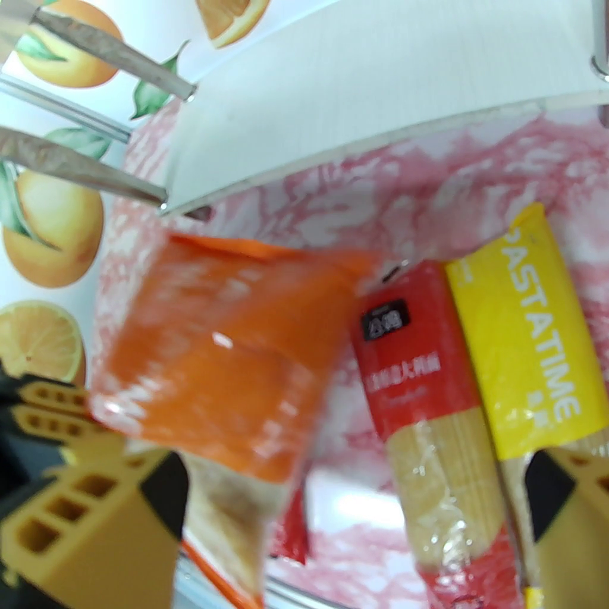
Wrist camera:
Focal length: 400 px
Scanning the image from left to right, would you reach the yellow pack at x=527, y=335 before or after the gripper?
After.
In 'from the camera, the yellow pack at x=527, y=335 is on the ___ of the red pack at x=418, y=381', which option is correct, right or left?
Right.
